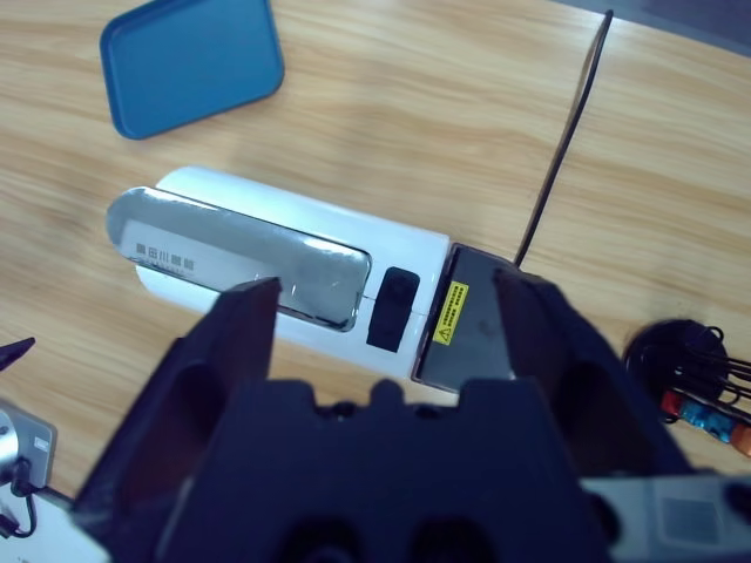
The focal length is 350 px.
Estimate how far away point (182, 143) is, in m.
0.45
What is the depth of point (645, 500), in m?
0.04
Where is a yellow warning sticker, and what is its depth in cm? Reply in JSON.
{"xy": [448, 319], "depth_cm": 24.9}
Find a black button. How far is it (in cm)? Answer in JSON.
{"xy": [393, 307], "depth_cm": 19.8}
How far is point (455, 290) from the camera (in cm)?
24.7
